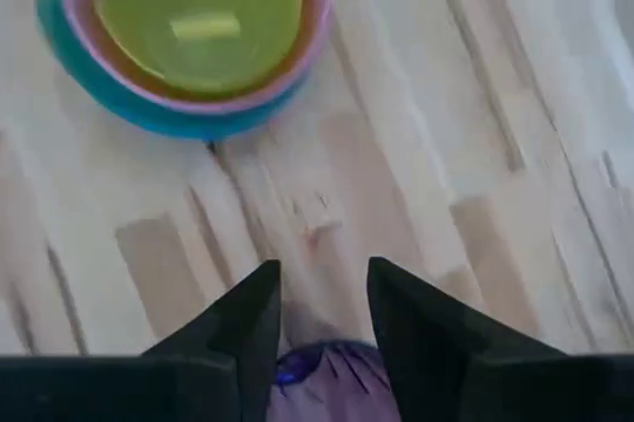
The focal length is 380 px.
The lime-green bowl at [242, 36] sideways from the fingers: how far? Use cm.
Left by 4.5 cm
In gripper terms, how much left/right and up/down until the tool tip points at the pink bowl at [148, 87]? Use cm.
Left by 9.4 cm / up by 4.7 cm
Along the approach axis only, how far from the fingertips to the pink bowl at [148, 87]? Use cm.
12.9 cm
